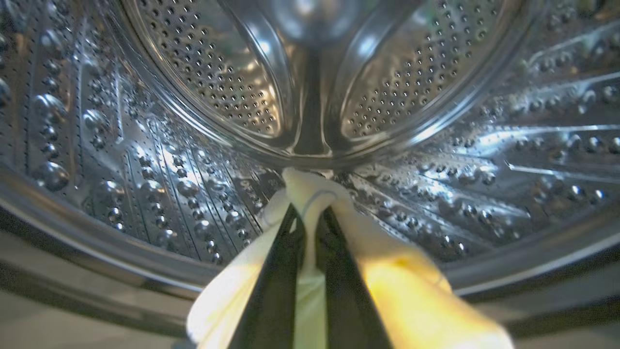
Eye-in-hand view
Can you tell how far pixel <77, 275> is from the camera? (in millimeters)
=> 118 mm.
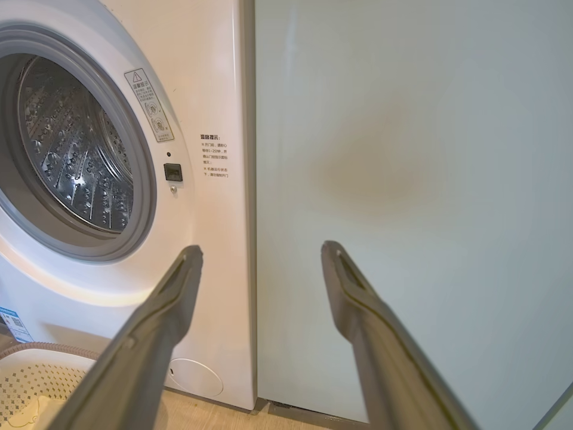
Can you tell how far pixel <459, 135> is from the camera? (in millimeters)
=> 268 mm.
